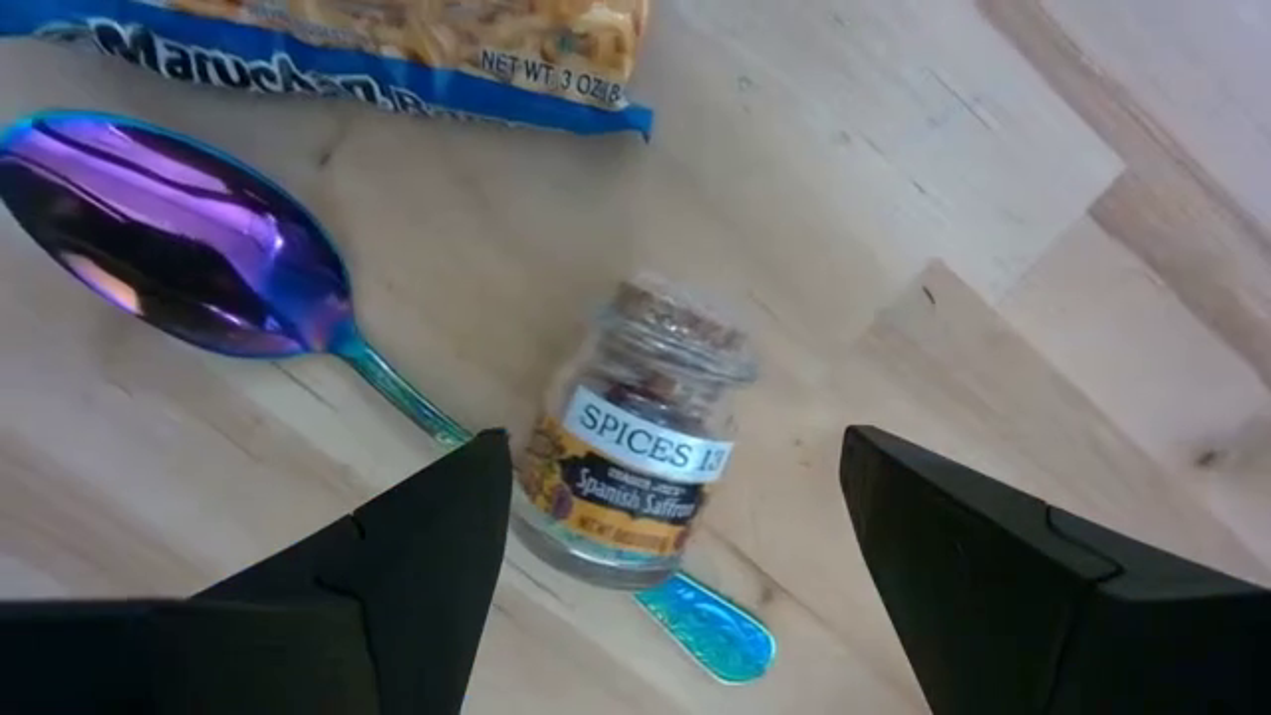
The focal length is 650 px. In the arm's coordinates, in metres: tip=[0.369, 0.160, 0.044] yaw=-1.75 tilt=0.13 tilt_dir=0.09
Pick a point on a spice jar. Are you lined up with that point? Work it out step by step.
Spice jar: at (624, 457)
Going straight down, the gripper lands at: (691, 429)
Error right in the picture ≈ -0.013 m
Error up in the picture ≈ -0.004 m
Picture right, in the arm's axes = (cos(yaw), sin(yaw)) = (cos(-1.75), sin(-1.75)) = (-0.178, -0.984)
Picture up, in the arm's axes = (-sin(yaw), cos(yaw)) = (0.984, -0.178)
Move = error right × picture right + error up × picture up = -0.013 × (-0.178, -0.984) + (-0.004) × (0.984, -0.178) = (-0.002, 0.014) m
Target = tip + move = (0.369, 0.160) + (-0.002, 0.014) = (0.367, 0.174) m
Length of the move = √((-0.002)² + 0.014²) = 0.014 m
Lined up (within 0.02 m)? 0.014 < 0.02, so yes
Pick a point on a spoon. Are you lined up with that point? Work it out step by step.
Spoon: at (155, 217)
Going straight down, the gripper lands at: (691, 429)
Error right in the picture ≈ -0.103 m
Error up in the picture ≈ 0.040 m
Picture right, in the arm's axes = (cos(yaw), sin(yaw)) = (cos(-1.75), sin(-1.75)) = (-0.178, -0.984)
Picture up, in the arm's axes = (-sin(yaw), cos(yaw)) = (0.984, -0.178)
Move = error right × picture right + error up × picture up = -0.103 × (-0.178, -0.984) + 0.040 × (0.984, -0.178) = (0.058, 0.094) m
Target = tip + move = (0.369, 0.160) + (0.058, 0.094) = (0.427, 0.254) m
Length of the move = √(0.058² + 0.094²) = 0.110 m
Lined up (within 0.02 m)? 0.110 ≥ 0.02, so no
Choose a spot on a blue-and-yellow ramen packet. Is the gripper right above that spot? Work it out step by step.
Blue-and-yellow ramen packet: at (505, 60)
Going straight down, the gripper lands at: (691, 429)
Error right in the picture ≈ -0.036 m
Error up in the picture ≈ 0.069 m
Picture right, in the arm's axes = (cos(yaw), sin(yaw)) = (cos(-1.75), sin(-1.75)) = (-0.178, -0.984)
Picture up, in the arm's axes = (-sin(yaw), cos(yaw)) = (0.984, -0.178)
Move = error right × picture right + error up × picture up = -0.036 × (-0.178, -0.984) + 0.069 × (0.984, -0.178) = (0.074, 0.023) m
Target = tip + move = (0.369, 0.160) + (0.074, 0.023) = (0.443, 0.183) m
Length of the move = √(0.074² + 0.023²) = 0.077 m
Lined up (within 0.02 m)? 0.077 ≥ 0.02, so no
